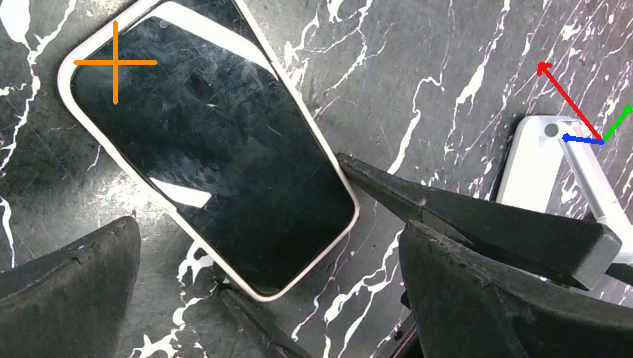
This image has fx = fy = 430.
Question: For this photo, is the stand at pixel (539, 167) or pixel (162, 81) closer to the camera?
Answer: Pixel (162, 81).

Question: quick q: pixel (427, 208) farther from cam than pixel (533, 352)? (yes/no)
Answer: Yes.

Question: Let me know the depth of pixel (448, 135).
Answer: 28.0 cm.

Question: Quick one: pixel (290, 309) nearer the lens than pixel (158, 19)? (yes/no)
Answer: No.

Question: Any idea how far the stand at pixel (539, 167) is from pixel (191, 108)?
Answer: 27.6 cm.

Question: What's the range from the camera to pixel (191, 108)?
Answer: 17.2 cm.

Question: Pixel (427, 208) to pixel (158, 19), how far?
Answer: 13.5 cm.

